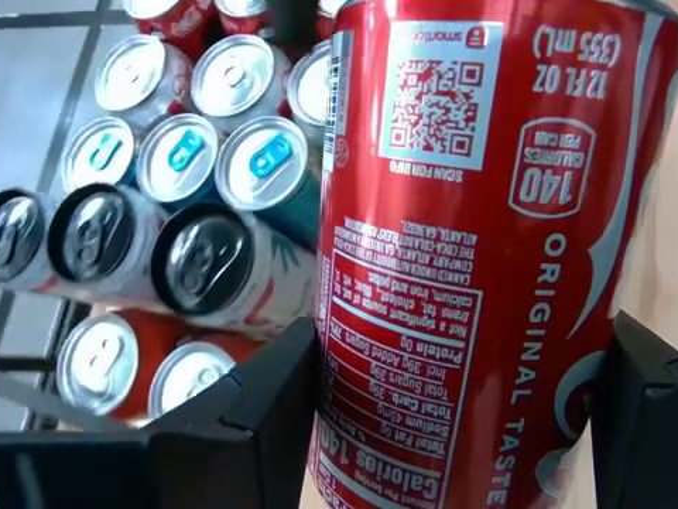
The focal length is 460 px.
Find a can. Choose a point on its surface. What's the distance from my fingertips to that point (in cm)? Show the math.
Where the fingertips would meet: pixel (411, 338), depth: about 11.0 cm
Can: pixel (480, 242), depth: about 6.8 cm
Ahead = object depth - fingertip depth = 6.8 - 11.0 = -4.2 cm
Right of the fingertips: about 0.6 cm
Down from the fingertips: about -2.1 cm
Straight-line distance = sqrt(ahead^2 + right^2 + down^2) = sqrt((-4.2)^2 + 0.6^2 + (-2.1)^2) = 4.7 cm
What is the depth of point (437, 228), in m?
0.068
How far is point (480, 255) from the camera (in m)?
0.068
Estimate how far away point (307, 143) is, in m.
0.230
